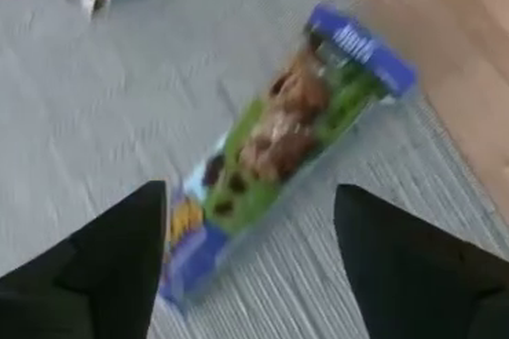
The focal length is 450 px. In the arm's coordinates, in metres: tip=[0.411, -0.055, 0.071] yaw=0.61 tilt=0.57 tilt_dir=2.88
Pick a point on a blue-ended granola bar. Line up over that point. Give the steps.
Blue-ended granola bar: pixel (284, 132)
Going straight down, the gripper lands at: (314, 190)
Gap right in the picture ≈ -0.008 m
Gap up in the picture ≈ 0.022 m
Picture right, in the arm's axes = (cos(yaw), sin(yaw)) = (cos(0.61), sin(0.61)) = (0.820, 0.573)
Picture up, in the arm's axes = (-sin(yaw), cos(yaw)) = (-0.573, 0.820)
Move = gap right · picture right + gap up · picture up = -0.008 · (0.820, 0.573) + 0.022 · (-0.573, 0.820) = (-0.019, 0.013) m
Goal = tip + move = (0.411, -0.055) + (-0.019, 0.013) = (0.392, -0.042) m
Distance to move = √((-0.019)² + 0.013²) = 0.023 m
Lined up to begin with (within 0.02 m)? 0.023 ≥ 0.02, so no
